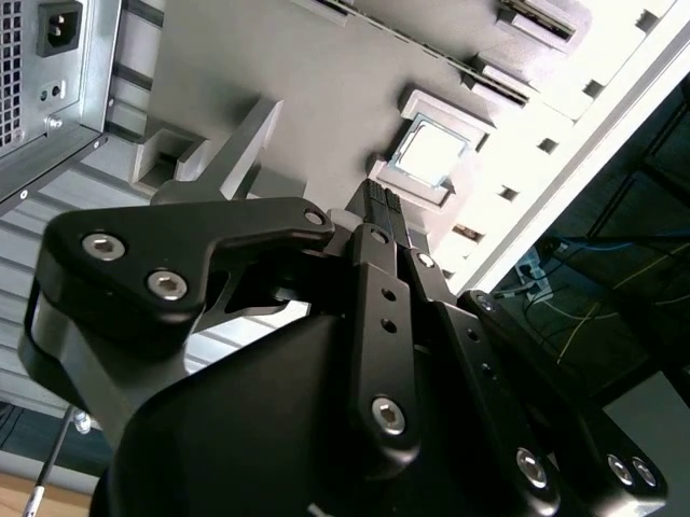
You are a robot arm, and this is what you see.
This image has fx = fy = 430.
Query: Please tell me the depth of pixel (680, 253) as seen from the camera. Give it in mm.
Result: 1278 millimeters
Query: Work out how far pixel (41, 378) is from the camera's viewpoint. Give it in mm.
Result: 84 millimeters
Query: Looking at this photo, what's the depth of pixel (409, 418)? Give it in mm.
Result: 68 millimeters
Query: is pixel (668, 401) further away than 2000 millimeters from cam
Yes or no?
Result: no
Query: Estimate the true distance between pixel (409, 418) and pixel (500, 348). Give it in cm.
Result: 5 centimeters
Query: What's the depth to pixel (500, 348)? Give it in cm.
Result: 11 centimeters
